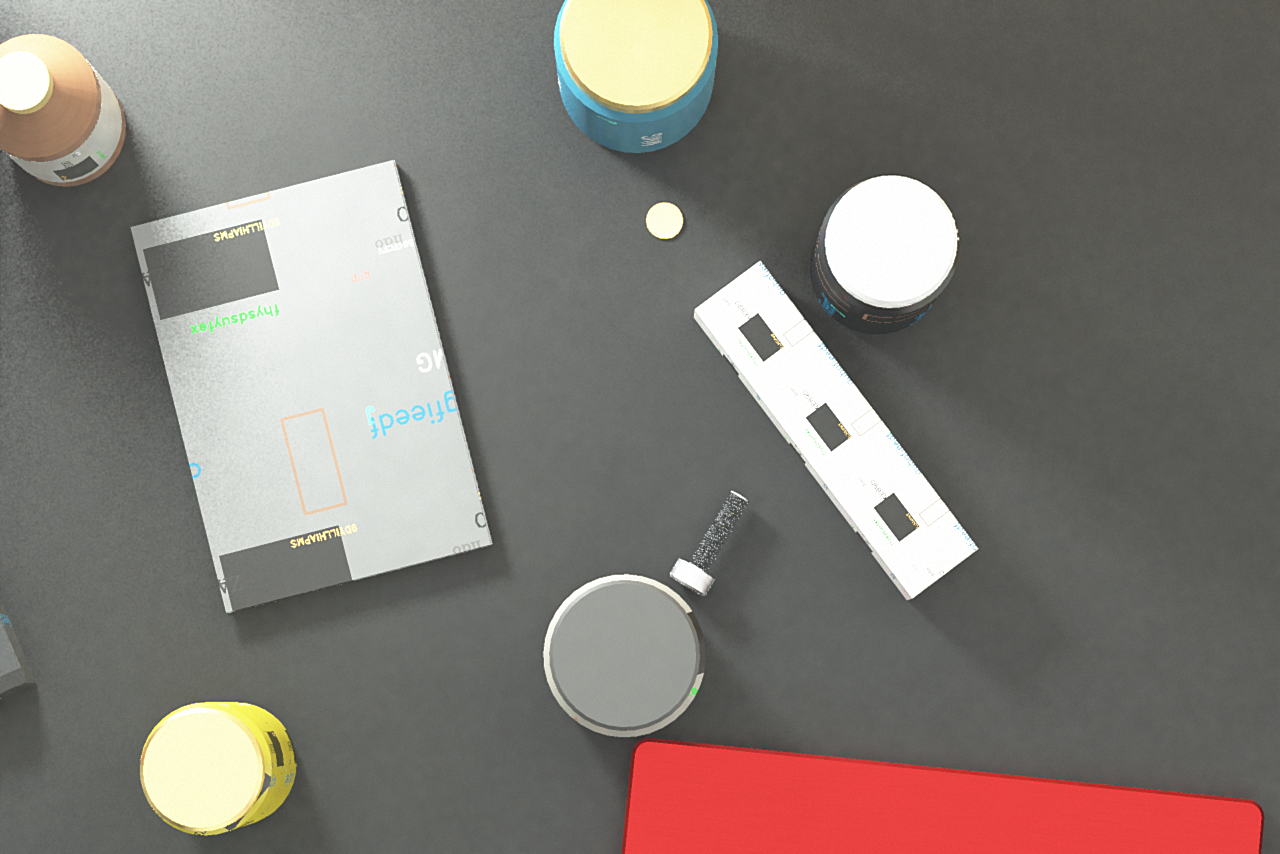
Question: distance from camera to the book at (x=311, y=386)? Measure in feet. A rough figure will do. Answer in a sentence.
Answer: From the lens, the book at (x=311, y=386) is about 6 ft away.

Question: how far away is the bottle at (x=57, y=112) from the camera in this shot
Measure in feet. A rough figure will do. Answer in a sentence.
Answer: The camera's distance to the bottle at (x=57, y=112) comes out to 6 ft.

Question: Tell me the distance between the camera and the jar at (x=624, y=655). Measure in feet. A rough figure will do. Answer in a sentence.
Answer: Looking through the camera, the jar at (x=624, y=655) is about 6 ft away.

